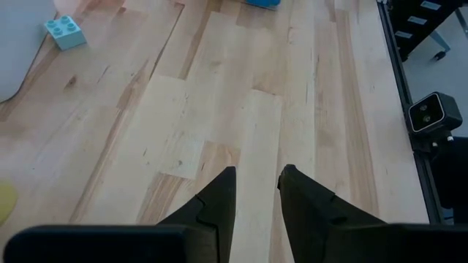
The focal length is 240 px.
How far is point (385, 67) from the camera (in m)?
0.40
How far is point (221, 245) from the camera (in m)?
0.07
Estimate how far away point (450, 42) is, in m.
2.13
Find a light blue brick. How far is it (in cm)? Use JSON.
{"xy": [63, 29], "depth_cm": 29.3}
